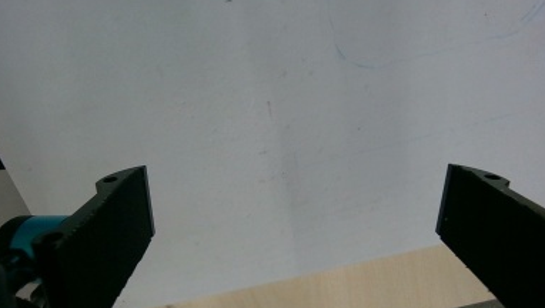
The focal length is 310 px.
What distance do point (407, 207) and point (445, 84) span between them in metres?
0.120

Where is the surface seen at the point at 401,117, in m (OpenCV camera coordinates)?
(0.115, -0.032, 0.281)

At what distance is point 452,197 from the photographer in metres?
0.096

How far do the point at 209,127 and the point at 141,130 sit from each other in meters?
0.058

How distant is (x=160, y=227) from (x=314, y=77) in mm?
199

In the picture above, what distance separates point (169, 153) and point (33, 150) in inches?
4.63

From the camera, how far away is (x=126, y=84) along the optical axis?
0.251m

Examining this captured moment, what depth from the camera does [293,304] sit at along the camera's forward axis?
35.5cm

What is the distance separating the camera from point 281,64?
258 millimetres

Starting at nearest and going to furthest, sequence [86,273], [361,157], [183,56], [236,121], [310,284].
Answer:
[86,273] → [183,56] → [236,121] → [361,157] → [310,284]

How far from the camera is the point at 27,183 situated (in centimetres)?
27.0

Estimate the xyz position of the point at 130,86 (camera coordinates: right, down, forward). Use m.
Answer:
(-0.117, -0.056, 0.251)

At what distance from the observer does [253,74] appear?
25.8cm

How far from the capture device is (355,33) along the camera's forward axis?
0.256m

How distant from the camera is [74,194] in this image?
0.908 feet

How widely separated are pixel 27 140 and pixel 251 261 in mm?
232

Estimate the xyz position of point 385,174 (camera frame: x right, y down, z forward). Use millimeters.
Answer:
(107, 20, 297)

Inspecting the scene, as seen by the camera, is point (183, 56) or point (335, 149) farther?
point (335, 149)

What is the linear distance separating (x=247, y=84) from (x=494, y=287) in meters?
0.216

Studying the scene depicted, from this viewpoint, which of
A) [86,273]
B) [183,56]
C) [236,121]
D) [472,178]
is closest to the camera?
[86,273]

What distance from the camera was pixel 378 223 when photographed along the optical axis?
31.3 cm

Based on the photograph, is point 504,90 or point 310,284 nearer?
point 504,90

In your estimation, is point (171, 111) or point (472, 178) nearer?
point (472, 178)
